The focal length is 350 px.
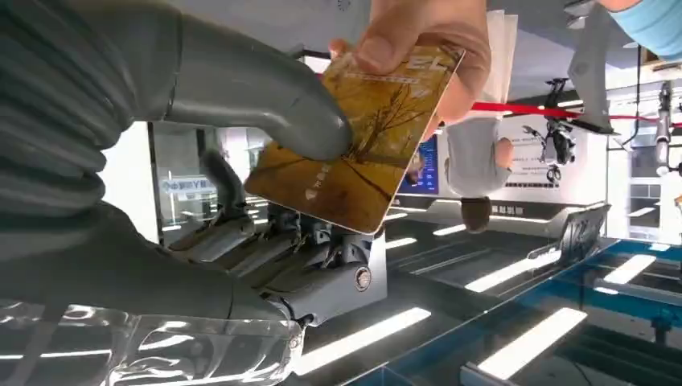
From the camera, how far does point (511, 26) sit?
2.16m

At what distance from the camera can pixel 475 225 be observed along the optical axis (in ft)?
7.46

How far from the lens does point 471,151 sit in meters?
2.17

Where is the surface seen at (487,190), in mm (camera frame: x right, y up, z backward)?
(922, 35, -2189)

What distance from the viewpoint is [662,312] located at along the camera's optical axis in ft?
10.16

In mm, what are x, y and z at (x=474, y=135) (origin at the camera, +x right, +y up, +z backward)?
(822, 374, -2151)

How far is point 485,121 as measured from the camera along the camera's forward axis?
2.14m

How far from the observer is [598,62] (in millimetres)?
2629

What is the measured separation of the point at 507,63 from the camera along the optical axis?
217.4 centimetres

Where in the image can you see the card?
(363,136)

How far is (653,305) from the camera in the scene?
3143 millimetres
